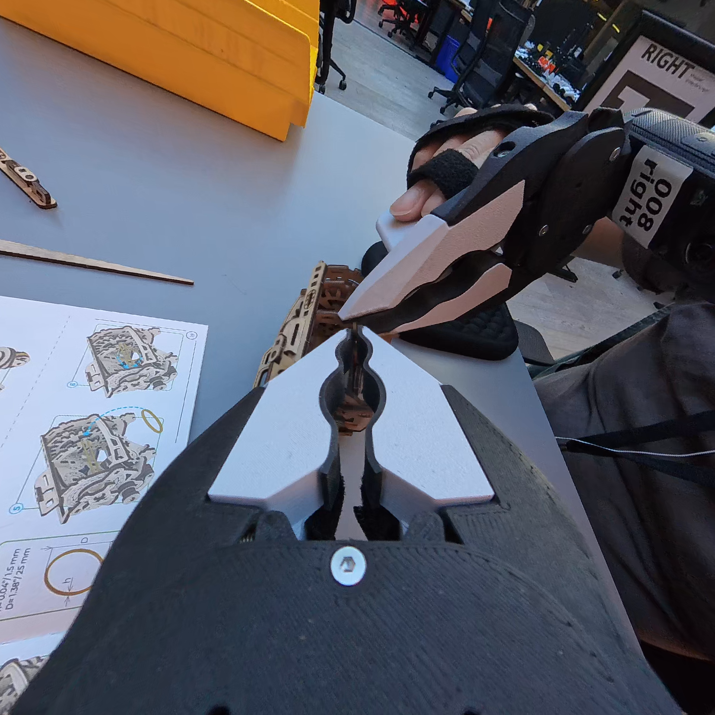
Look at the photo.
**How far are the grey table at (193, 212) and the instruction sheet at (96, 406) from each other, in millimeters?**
176 millimeters

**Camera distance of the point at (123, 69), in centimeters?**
30.6 centimeters

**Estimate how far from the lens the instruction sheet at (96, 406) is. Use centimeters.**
15.4 centimeters

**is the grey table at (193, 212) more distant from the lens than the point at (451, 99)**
no

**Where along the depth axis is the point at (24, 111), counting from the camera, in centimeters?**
23.3 centimeters

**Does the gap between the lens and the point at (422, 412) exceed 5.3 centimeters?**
yes

